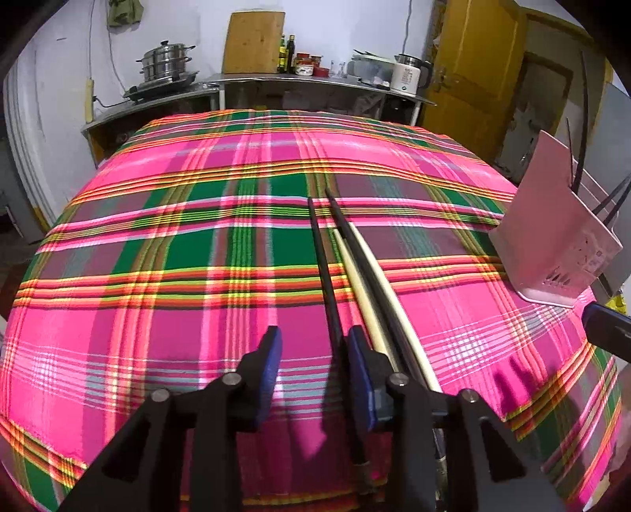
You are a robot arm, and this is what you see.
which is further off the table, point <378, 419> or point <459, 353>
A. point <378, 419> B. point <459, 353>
A
